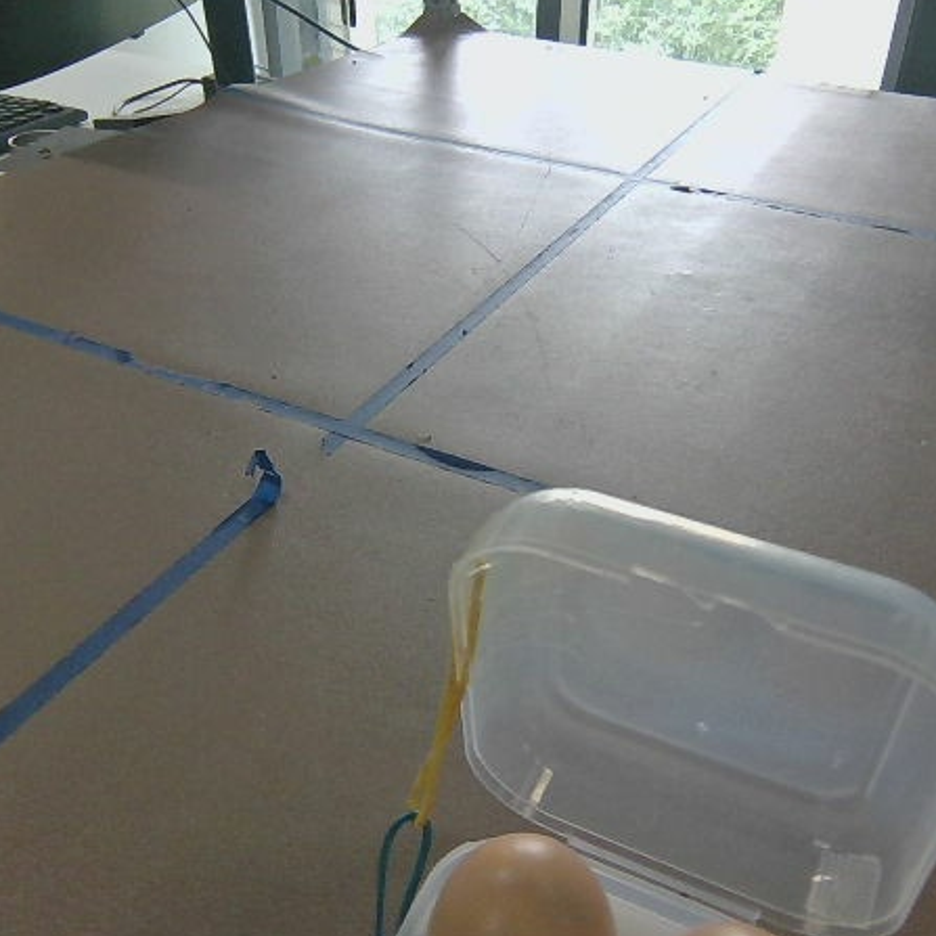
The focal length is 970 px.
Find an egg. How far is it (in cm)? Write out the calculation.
Position in the image: (522, 890)
Opposite edges: (442, 890), (602, 890)
Apparent size = 602 - 442 = 160 px
Real size ~ 3.4 cm
Depth = focal length * real size / apparent size = 970 * 3.4 / 160 = 20.6 cm
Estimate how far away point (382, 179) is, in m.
0.735
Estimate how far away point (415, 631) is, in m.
0.347
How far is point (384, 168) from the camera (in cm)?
75.3
